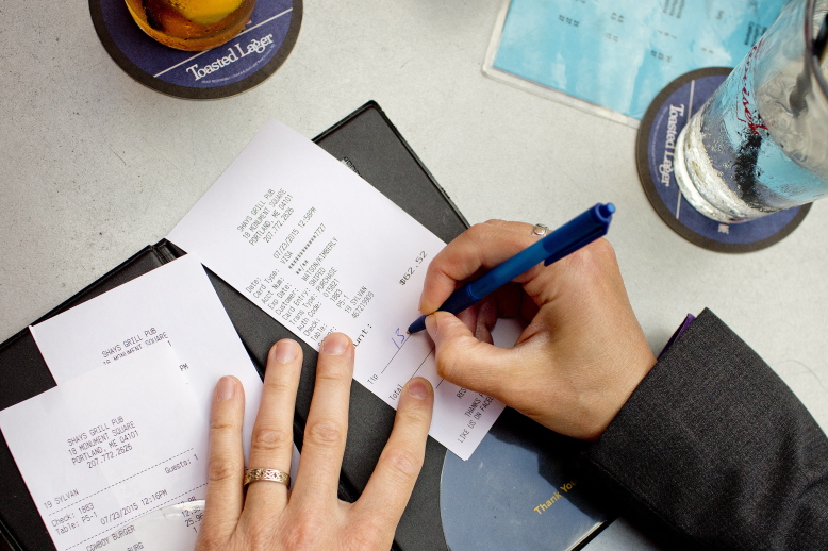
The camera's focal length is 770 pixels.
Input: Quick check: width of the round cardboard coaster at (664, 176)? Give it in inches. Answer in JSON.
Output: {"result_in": 4.1}
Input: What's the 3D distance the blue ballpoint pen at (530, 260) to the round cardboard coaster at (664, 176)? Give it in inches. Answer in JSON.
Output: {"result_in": 6.1}
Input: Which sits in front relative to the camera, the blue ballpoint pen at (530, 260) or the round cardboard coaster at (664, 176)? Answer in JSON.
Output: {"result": "blue ballpoint pen"}
